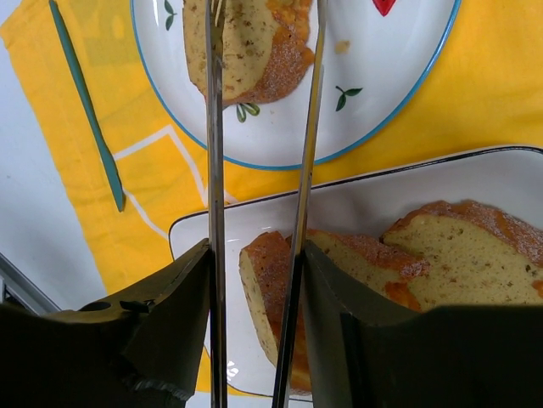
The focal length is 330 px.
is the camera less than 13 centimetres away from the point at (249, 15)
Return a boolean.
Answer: False
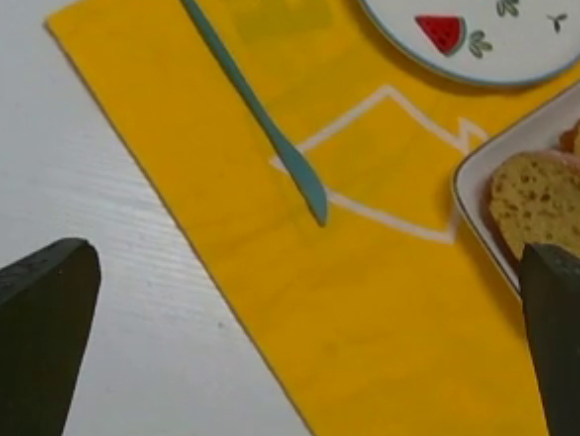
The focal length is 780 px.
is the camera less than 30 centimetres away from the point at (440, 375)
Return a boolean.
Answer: False
